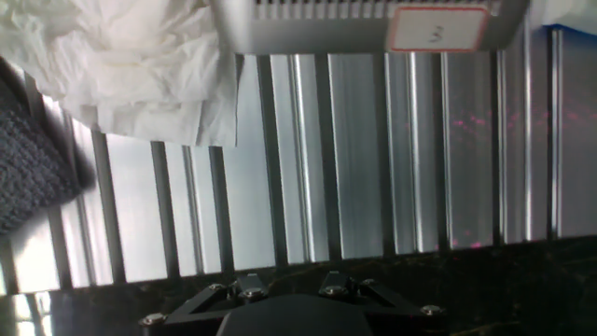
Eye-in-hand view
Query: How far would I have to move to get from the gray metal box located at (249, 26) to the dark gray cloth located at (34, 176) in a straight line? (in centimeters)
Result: 23.5 cm
